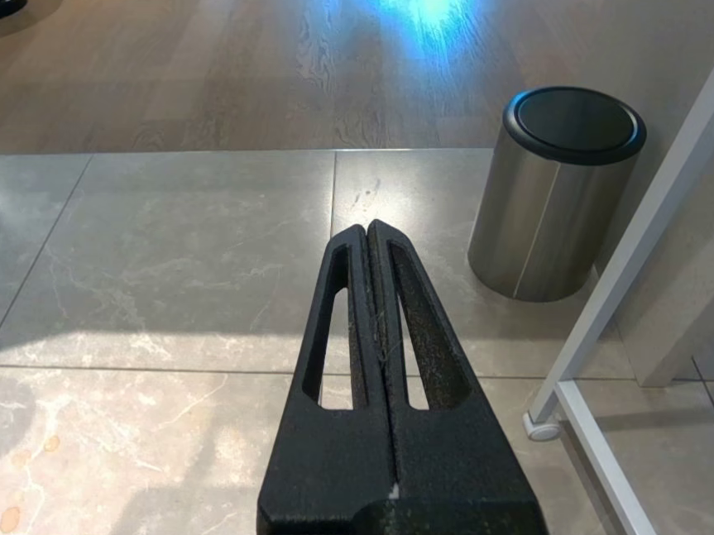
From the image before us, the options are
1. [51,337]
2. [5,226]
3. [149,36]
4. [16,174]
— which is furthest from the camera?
[149,36]

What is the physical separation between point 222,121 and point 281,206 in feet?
1.194

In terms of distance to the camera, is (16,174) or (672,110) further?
(16,174)

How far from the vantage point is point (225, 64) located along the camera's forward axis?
1.505m

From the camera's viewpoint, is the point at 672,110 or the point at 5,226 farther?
the point at 5,226

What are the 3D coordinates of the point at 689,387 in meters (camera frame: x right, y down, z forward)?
(0.517, 0.187, 0.856)

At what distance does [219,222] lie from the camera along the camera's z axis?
1089 millimetres

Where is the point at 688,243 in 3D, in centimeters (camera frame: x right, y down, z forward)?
(44.0, -3.2, 72.9)

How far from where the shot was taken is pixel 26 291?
3.176 ft

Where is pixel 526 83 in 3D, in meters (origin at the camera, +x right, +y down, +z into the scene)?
(0.445, -0.486, 1.427)

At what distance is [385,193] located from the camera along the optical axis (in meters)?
1.142

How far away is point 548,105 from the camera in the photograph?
84.8cm

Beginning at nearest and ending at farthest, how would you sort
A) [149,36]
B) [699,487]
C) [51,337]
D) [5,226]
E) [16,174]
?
[699,487] < [51,337] < [5,226] < [16,174] < [149,36]

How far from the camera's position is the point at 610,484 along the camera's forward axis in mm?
588

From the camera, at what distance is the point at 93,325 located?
0.922 m

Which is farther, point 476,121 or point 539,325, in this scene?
point 476,121

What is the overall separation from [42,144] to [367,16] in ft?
3.401

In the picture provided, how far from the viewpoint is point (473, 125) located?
1.305 m

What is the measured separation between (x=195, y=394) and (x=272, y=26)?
1260mm

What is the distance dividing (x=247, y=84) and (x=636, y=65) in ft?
3.138

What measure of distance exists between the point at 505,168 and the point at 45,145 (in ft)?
3.599

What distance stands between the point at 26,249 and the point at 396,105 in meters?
0.922

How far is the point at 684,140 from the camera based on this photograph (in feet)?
1.381
